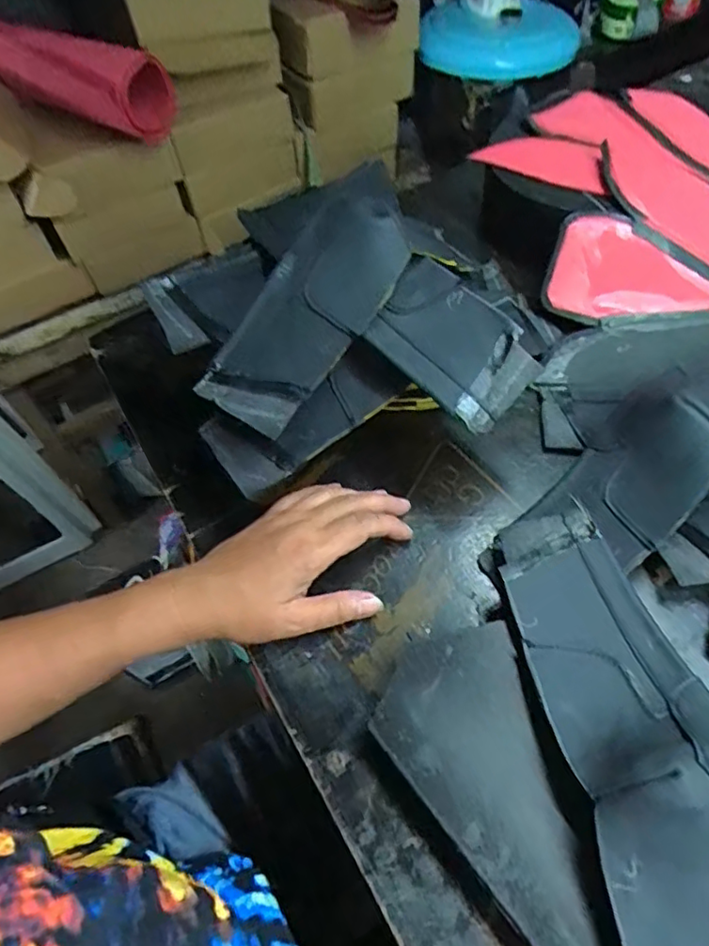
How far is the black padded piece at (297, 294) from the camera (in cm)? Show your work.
Endpoints: (386, 171), (226, 412)
Real size ~ 19.9 cm
Size in pixels = sqrt((386 - 226)**2 + (412 - 171)**2) = 289 px
Focal length ~ 590 px
Depth = focal length * real size / size in pixels = 590 * 19.9 / 289 = 40.6 cm
